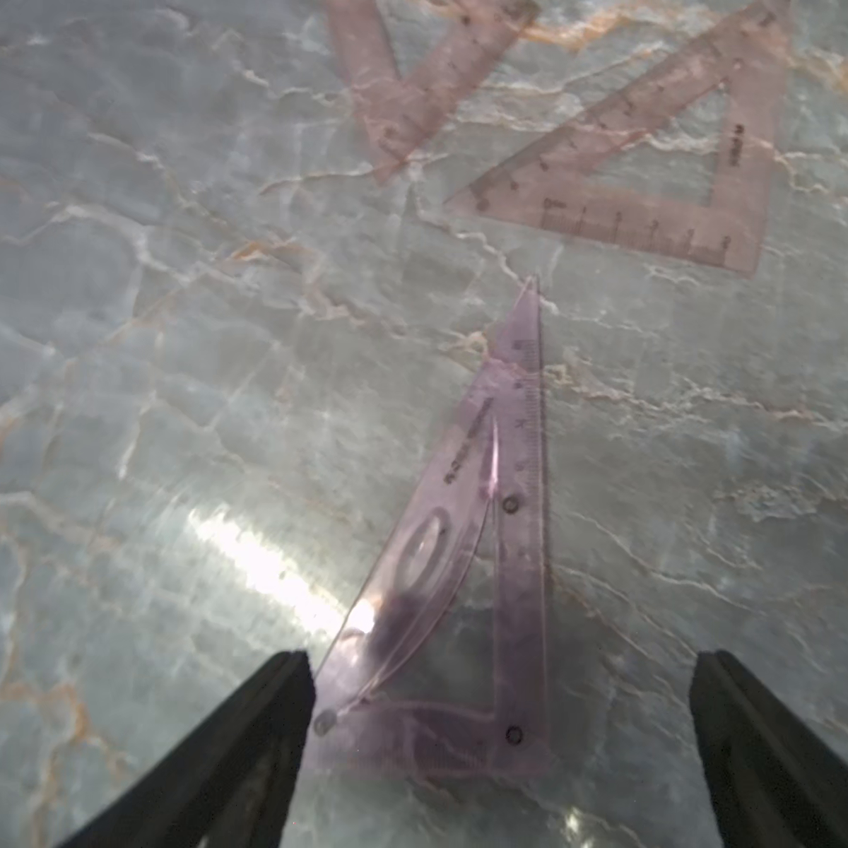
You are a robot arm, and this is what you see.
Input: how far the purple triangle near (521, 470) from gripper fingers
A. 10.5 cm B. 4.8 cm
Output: B
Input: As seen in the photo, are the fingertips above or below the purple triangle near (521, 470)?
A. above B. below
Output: B
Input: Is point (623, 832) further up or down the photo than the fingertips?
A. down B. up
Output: A
